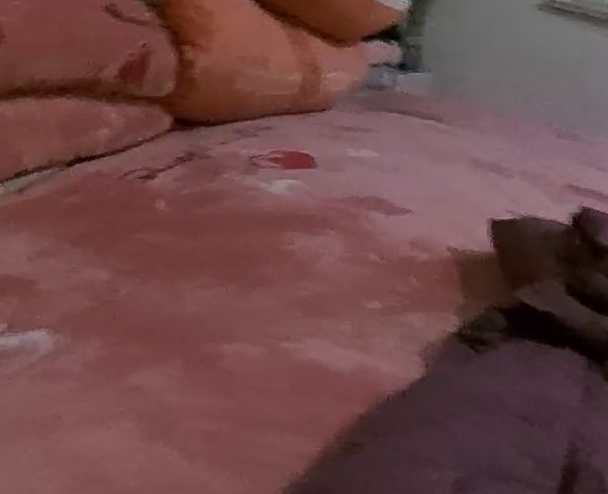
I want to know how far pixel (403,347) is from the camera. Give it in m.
0.406 m
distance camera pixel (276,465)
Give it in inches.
11.2 in
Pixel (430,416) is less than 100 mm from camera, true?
no
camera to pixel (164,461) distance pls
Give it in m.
0.280 m
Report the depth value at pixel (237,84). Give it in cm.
85.5 cm
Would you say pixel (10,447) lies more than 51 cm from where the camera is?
no
